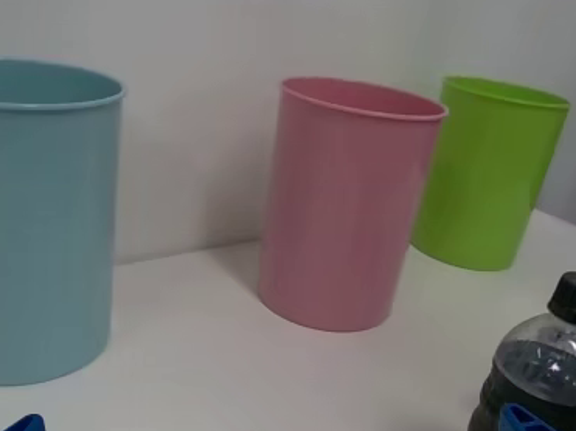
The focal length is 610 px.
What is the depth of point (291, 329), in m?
0.564
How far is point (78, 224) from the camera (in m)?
0.410
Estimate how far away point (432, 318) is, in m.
0.620
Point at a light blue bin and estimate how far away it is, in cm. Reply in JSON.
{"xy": [10, 213], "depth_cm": 38.2}
